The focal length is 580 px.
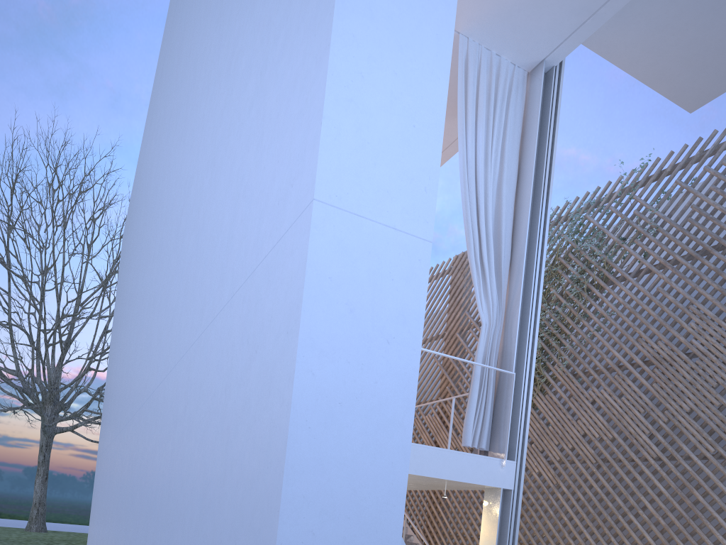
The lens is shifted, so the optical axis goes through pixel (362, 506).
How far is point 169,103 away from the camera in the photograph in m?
3.09

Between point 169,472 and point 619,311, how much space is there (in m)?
4.42

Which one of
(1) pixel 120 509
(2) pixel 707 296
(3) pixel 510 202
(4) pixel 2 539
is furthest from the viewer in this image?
(4) pixel 2 539

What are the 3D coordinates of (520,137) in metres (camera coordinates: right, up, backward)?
(0.93, 2.20, -3.47)

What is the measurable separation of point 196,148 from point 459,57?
2.18 metres

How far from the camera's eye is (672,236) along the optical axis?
4525mm

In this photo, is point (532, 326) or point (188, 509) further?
point (532, 326)

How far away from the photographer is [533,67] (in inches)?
136

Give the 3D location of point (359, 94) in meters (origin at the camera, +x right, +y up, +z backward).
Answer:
(-0.01, 0.57, -0.81)

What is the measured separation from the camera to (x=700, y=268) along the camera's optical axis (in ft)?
14.4

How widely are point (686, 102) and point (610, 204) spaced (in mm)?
1228

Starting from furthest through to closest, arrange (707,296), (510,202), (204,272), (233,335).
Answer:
(707,296), (510,202), (204,272), (233,335)

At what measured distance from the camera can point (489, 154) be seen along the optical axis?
3.35 meters

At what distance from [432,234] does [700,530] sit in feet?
13.2

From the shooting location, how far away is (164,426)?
6.24ft

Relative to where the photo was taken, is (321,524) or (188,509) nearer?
(321,524)

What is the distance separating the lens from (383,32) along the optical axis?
824mm

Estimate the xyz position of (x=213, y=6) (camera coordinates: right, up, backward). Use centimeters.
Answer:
(-50, 166, -193)

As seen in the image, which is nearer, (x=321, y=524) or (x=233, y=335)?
(x=321, y=524)

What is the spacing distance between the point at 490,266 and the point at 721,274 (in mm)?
2014

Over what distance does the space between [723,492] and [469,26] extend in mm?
3311

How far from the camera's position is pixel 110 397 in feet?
18.9

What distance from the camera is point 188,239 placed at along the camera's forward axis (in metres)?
1.86
